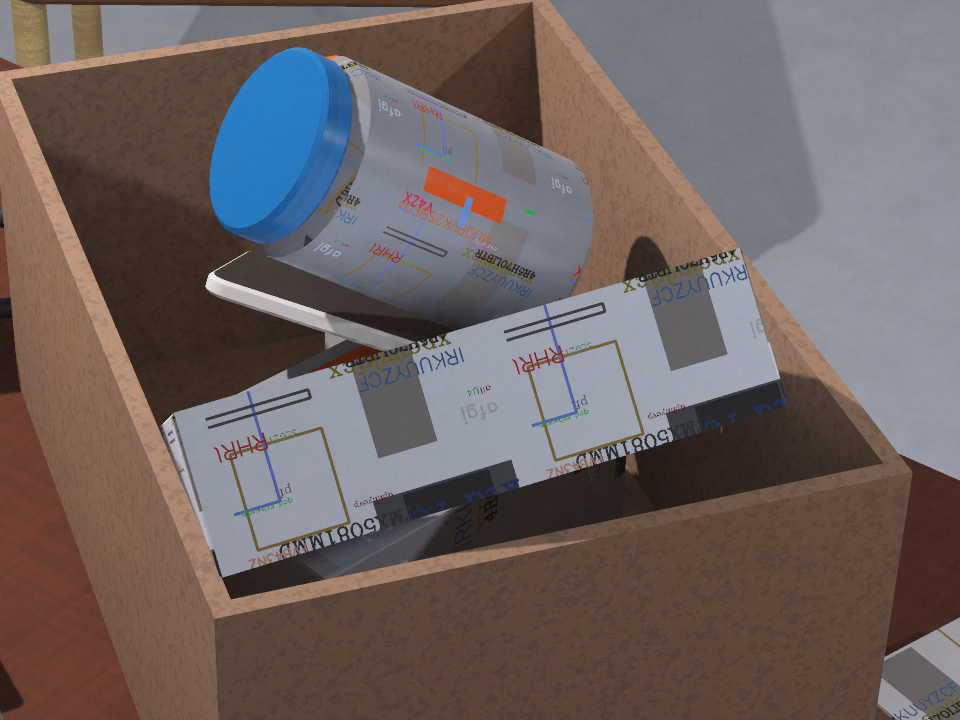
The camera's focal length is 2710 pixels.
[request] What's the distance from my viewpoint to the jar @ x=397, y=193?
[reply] 107cm
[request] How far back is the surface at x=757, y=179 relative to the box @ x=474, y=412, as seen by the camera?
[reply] 181cm
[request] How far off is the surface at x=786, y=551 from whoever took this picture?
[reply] 98cm
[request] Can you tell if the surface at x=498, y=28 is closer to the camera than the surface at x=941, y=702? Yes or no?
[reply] no
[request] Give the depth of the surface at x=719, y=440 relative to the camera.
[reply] 113cm
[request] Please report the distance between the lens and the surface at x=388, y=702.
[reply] 95cm
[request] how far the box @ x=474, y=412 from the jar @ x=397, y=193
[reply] 16cm
